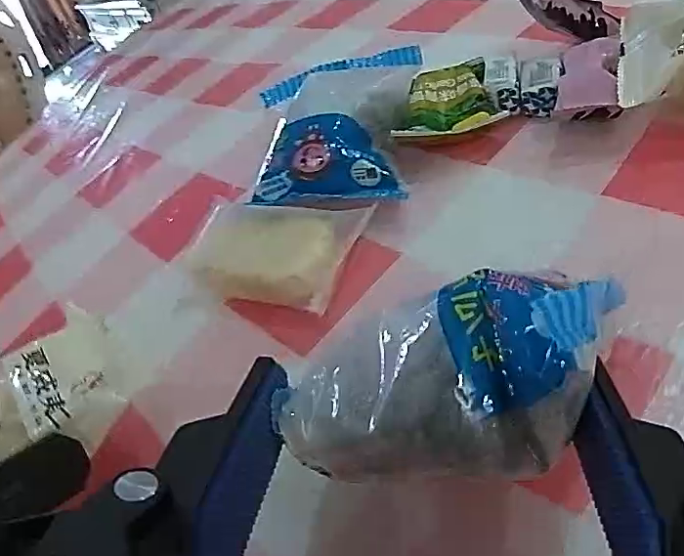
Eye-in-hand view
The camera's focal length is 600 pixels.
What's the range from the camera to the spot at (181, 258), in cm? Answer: 28.7
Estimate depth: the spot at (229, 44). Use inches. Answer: 20.2
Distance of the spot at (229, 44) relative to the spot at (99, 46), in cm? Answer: 417.2
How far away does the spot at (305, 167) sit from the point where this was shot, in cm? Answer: 24.9
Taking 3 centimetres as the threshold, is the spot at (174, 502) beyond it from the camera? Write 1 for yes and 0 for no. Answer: 1
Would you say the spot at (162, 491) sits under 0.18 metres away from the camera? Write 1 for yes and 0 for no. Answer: 1
